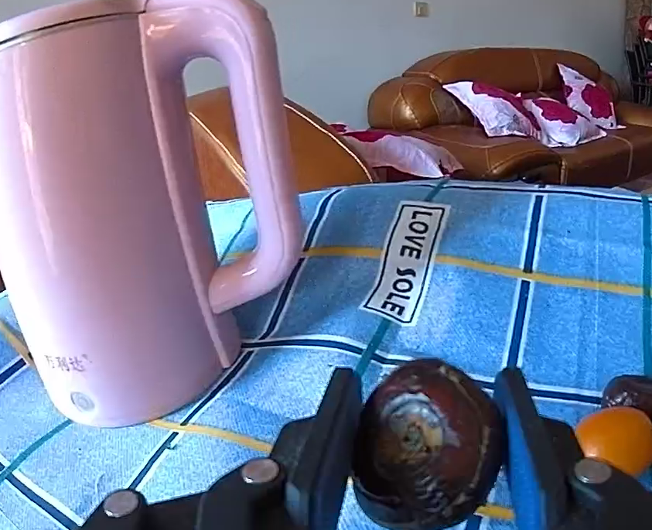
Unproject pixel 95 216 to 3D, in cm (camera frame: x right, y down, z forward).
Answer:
(-11.0, -2.2, 20.3)

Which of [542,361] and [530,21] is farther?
[530,21]

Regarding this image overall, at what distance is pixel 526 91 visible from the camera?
243.7 centimetres

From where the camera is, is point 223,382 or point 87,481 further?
point 223,382

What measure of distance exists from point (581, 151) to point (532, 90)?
0.647 metres

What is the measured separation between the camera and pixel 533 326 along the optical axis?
0.251 meters

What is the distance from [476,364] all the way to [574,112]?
2.468 meters

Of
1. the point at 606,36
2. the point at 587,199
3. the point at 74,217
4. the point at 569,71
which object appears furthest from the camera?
the point at 606,36

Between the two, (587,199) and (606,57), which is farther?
(606,57)

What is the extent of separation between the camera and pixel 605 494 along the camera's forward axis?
6.1cm

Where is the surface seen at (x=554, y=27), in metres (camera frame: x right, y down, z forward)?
(1.566, -1.743, 2.819)

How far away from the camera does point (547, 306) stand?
0.256 metres

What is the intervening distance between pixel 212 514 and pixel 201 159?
1.115 meters

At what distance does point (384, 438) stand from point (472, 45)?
2.959 m

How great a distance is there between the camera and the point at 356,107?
238.9cm

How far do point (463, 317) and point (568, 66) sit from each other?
3.089m

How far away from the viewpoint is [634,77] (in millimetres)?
3012

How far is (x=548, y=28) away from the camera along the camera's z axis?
280.2cm

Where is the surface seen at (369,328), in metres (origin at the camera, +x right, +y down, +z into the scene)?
(0.025, 0.037, 0.272)

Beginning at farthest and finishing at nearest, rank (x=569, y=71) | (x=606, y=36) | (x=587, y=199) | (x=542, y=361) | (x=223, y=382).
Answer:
(x=606, y=36)
(x=569, y=71)
(x=587, y=199)
(x=223, y=382)
(x=542, y=361)

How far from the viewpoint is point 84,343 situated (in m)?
0.219

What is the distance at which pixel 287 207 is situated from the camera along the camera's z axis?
23.4cm

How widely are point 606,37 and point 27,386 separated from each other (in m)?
4.262
